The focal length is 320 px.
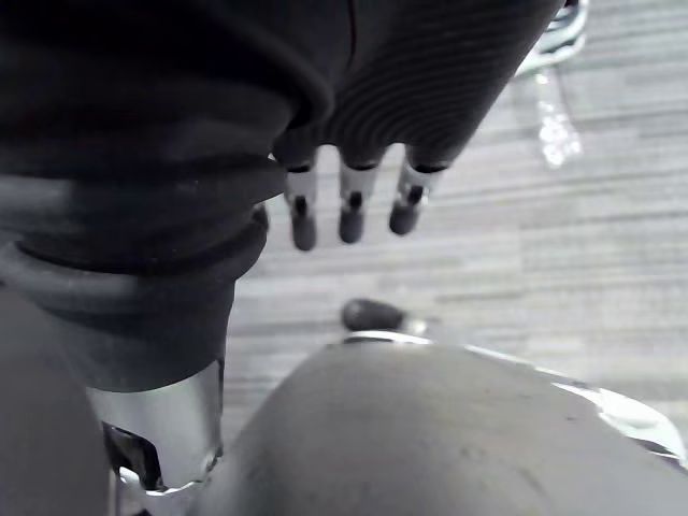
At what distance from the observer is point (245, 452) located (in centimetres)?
10.7

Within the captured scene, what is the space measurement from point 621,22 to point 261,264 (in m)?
0.688

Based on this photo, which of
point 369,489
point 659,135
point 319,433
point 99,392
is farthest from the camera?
point 659,135

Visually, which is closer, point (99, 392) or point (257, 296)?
point (99, 392)

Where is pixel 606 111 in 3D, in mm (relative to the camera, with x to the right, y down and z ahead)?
(407, -240, 482)

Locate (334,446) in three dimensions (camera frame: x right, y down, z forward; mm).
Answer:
(0, 61, 113)

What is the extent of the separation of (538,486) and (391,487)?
47 millimetres

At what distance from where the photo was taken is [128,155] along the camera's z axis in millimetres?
43

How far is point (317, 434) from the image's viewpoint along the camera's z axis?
0.118 m

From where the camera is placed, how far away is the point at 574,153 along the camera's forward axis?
489 mm

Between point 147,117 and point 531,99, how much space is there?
623 millimetres

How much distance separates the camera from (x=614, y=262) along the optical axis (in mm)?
468

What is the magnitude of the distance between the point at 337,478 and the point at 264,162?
0.306 feet

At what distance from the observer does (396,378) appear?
155 millimetres

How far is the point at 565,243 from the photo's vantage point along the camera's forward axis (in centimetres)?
48.7

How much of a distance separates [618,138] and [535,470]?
572 mm

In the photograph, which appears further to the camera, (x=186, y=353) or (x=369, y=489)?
(x=369, y=489)

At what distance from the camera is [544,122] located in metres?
0.501

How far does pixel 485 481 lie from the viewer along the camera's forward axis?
0.334ft

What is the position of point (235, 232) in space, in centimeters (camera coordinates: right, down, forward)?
(-2.0, -0.8, 6.6)

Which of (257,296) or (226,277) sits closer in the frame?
(226,277)

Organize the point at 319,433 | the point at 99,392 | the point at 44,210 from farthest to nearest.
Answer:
the point at 319,433 > the point at 99,392 > the point at 44,210

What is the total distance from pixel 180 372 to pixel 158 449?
24 millimetres
